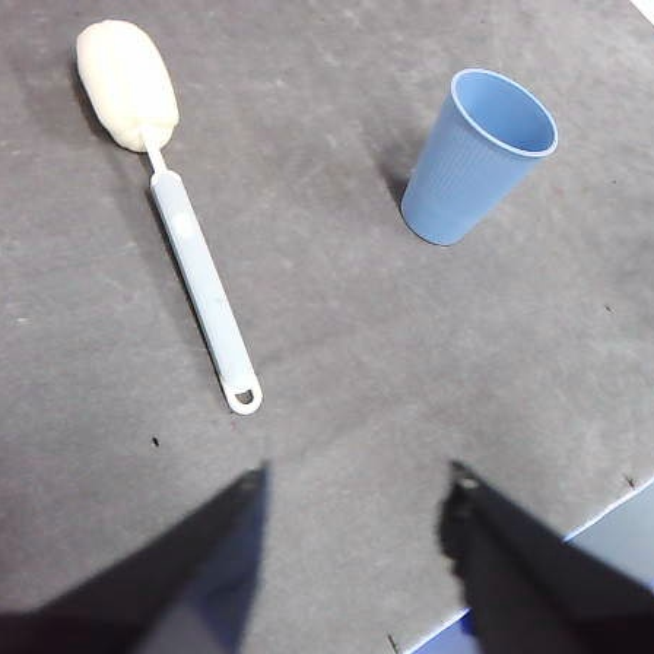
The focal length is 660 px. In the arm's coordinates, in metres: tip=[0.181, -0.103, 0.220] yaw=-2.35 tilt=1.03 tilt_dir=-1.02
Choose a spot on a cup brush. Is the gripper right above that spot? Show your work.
Cup brush: at (180, 219)
Spot straight below the gripper: below the picture
Gap right in the picture ≈ -0.042 m
Gap up in the picture ≈ 0.256 m
Picture right, in the arm's axes = (cos(yaw), sin(yaw)) = (cos(-2.35), sin(-2.35)) = (-0.703, -0.711)
Picture up, in the arm's axes = (-sin(yaw), cos(yaw)) = (0.711, -0.703)
Move = gap right × picture right + gap up × picture up = -0.042 × (-0.703, -0.711) + 0.256 × (0.711, -0.703) = (0.212, -0.150) m
Goal = tip + move = (0.181, -0.103) + (0.212, -0.150) = (0.393, -0.253) m
Distance to move = √(0.212² + (-0.150)²) = 0.260 m
Lined up (within 0.02 m)? 0.260 ≥ 0.02, so no
